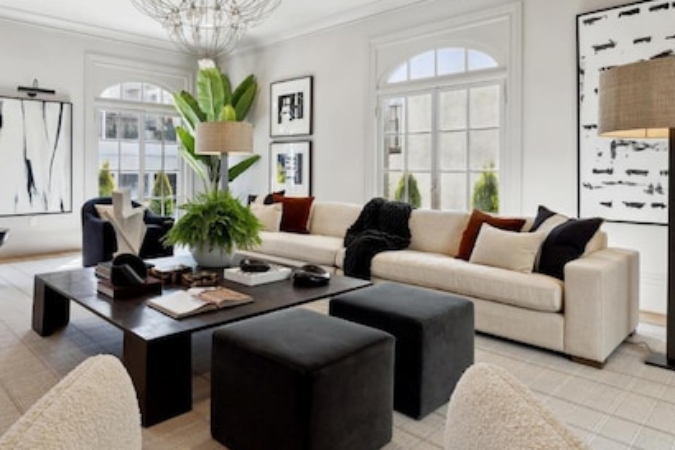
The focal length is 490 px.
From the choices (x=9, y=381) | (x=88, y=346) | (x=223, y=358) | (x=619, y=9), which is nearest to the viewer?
(x=223, y=358)

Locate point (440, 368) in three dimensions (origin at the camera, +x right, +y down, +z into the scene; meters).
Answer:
(0.46, 0.67, 2.52)

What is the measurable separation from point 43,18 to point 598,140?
5.94 m

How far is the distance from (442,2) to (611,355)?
3569 millimetres

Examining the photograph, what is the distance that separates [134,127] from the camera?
257 inches

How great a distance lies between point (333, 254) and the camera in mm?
4442

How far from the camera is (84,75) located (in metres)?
5.89

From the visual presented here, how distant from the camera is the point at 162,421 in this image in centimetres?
218

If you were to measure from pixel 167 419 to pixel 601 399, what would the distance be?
82.5 inches

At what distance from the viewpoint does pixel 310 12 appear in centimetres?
568

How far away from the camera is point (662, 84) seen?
9.27ft

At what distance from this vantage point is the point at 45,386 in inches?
93.1

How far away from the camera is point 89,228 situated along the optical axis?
484cm

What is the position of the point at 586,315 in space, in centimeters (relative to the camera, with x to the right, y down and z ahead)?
(139, 50, 313)

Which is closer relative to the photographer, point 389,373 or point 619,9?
point 389,373

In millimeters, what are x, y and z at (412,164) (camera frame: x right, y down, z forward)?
(779, -682, 5541)

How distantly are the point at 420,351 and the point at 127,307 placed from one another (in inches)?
57.2

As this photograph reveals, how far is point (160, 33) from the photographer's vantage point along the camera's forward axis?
6225mm

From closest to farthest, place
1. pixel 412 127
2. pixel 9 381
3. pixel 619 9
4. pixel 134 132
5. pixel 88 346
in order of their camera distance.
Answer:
pixel 9 381, pixel 88 346, pixel 619 9, pixel 412 127, pixel 134 132

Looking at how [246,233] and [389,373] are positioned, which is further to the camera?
[246,233]

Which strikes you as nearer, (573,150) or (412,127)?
(573,150)

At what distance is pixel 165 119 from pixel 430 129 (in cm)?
385

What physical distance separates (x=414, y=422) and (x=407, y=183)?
11.5 feet
